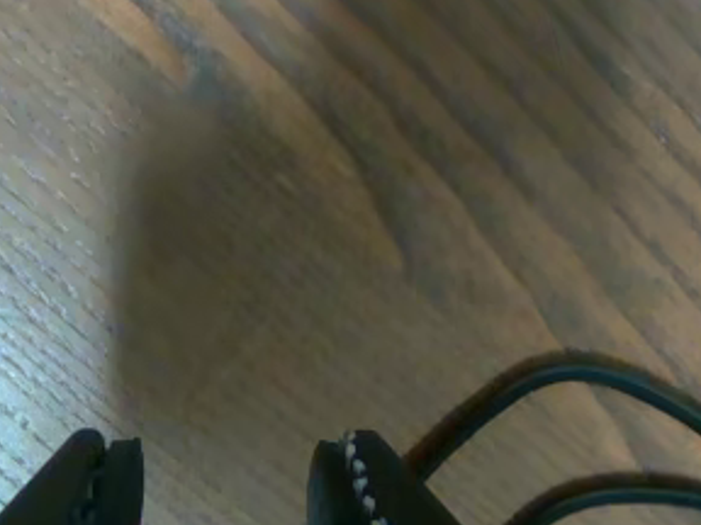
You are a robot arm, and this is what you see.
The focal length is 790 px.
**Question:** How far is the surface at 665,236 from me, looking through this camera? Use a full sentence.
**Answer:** The distance from the camera to the surface at 665,236 comes out to 19.4 centimetres.

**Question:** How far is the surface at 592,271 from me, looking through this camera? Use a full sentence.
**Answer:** The distance from the camera to the surface at 592,271 comes out to 18.9 centimetres.

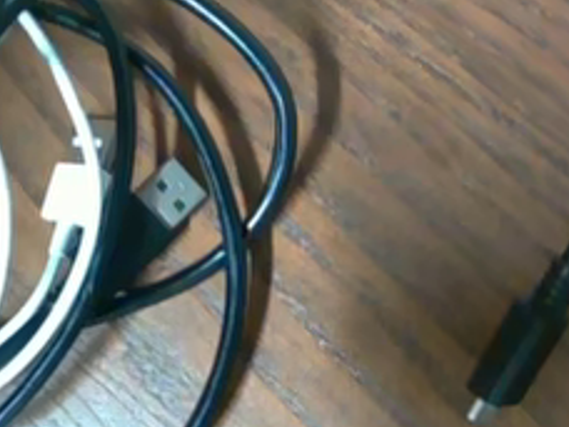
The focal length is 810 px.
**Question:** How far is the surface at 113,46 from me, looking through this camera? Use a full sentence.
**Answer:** The distance from the camera to the surface at 113,46 comes out to 18.8 centimetres.

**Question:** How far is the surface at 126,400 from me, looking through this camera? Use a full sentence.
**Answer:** The distance from the camera to the surface at 126,400 comes out to 18.4 centimetres.

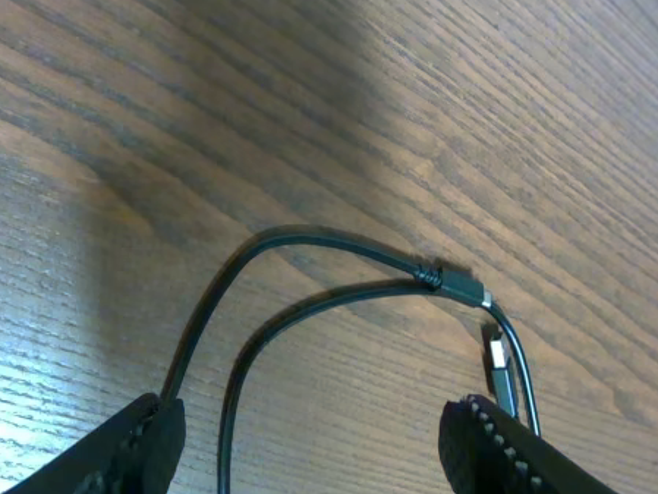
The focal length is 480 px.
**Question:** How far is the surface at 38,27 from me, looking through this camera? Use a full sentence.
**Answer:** The distance from the camera to the surface at 38,27 comes out to 14.2 centimetres.

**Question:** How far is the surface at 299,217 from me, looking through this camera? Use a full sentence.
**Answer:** The distance from the camera to the surface at 299,217 comes out to 17.7 centimetres.

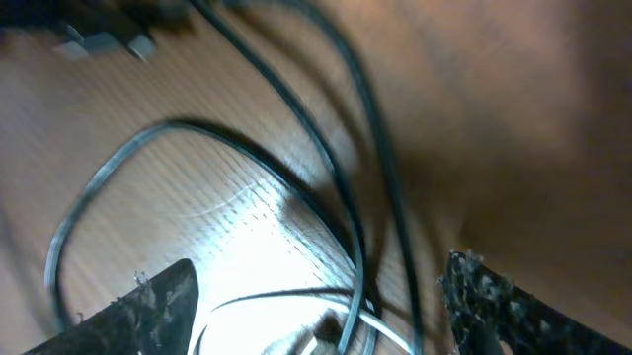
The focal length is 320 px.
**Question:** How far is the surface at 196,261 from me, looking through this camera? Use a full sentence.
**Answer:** The distance from the camera to the surface at 196,261 comes out to 14.5 centimetres.

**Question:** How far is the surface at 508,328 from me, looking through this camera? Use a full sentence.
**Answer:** The distance from the camera to the surface at 508,328 comes out to 6.5 centimetres.

